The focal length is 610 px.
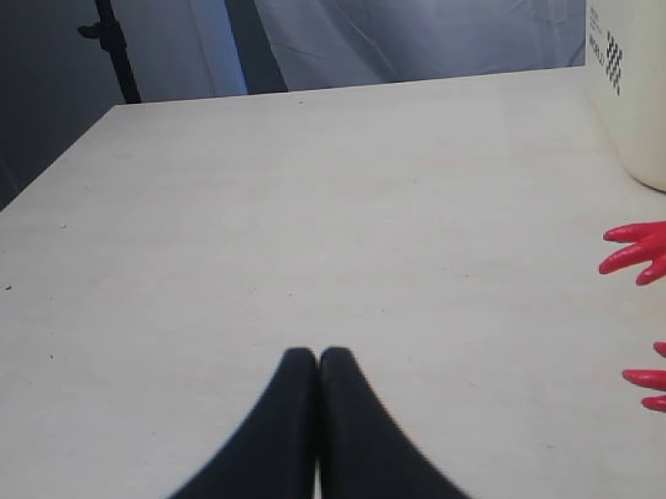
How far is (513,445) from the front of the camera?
0.294 metres

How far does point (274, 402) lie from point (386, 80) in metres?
0.884

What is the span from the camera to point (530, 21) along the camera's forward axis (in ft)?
2.488

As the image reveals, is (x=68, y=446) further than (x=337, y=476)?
Yes

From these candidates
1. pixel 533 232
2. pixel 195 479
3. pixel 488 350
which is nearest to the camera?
pixel 195 479

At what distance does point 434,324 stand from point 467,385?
49 mm

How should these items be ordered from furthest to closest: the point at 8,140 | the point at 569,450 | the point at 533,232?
the point at 8,140 → the point at 533,232 → the point at 569,450

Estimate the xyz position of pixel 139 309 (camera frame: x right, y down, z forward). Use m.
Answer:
(-0.133, 0.041, 0.414)

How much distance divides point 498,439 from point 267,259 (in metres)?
0.206

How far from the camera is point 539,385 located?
1.047 feet

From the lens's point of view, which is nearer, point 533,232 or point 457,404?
point 457,404

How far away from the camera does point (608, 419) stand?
0.299 m

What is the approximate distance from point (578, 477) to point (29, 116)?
1.147m

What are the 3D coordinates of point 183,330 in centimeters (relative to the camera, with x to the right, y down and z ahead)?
(-9.6, 5.2, 39.1)

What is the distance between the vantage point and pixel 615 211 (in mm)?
426

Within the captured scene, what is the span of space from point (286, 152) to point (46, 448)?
0.332 metres

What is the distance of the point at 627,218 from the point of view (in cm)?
41.7

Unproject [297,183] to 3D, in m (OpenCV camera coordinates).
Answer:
(-0.031, -0.057, 0.522)

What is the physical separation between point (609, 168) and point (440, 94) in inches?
8.26

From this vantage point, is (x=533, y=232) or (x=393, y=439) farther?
(x=533, y=232)

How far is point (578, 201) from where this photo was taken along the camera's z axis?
17.38 inches

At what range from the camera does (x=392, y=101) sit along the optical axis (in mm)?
630

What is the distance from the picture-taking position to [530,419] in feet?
1.000
